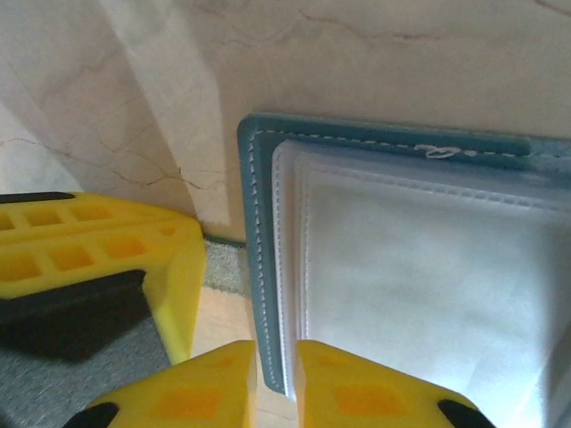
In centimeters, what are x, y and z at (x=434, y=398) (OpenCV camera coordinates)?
(2.4, 3.0, 6.4)

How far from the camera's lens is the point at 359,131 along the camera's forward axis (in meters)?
0.082

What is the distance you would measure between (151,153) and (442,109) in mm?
78

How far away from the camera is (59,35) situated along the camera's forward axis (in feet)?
0.336

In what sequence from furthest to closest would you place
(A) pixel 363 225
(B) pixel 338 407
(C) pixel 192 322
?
(C) pixel 192 322, (A) pixel 363 225, (B) pixel 338 407

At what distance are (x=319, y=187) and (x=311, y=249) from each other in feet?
0.060

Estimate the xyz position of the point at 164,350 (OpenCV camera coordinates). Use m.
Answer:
(-0.029, 0.033, 0.094)

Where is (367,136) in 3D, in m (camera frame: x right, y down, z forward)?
(0.017, -0.016, 0.082)

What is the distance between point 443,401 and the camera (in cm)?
6.3

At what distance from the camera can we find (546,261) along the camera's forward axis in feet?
0.234

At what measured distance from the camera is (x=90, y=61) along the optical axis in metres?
0.103

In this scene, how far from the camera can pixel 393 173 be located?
0.076 metres

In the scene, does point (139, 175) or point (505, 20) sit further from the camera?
point (139, 175)

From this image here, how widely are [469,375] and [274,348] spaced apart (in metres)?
0.058

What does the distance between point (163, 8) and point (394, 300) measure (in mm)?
84

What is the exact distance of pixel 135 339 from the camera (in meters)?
0.086

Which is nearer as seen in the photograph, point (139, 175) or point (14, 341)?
point (14, 341)

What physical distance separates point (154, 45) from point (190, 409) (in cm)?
8.0

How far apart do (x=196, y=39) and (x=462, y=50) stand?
0.055 m

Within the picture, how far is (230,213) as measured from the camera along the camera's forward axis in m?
0.112

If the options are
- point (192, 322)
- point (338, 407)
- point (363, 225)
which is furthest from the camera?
point (192, 322)

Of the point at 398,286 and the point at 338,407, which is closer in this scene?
the point at 338,407

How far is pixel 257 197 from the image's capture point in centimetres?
10.1
